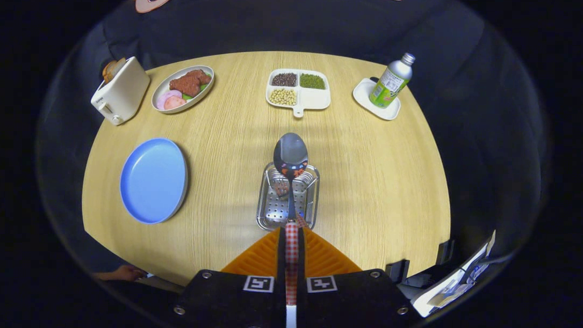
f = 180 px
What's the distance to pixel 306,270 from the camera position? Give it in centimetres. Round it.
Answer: 8
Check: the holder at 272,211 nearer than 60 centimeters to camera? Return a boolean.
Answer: True
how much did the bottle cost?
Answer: can't tell from the photo.
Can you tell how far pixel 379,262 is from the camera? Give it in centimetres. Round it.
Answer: 25
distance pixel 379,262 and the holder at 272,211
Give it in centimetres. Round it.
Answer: 23
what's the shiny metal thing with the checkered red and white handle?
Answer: it's a spoon.
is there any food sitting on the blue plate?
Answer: no, the blue plate is empty.
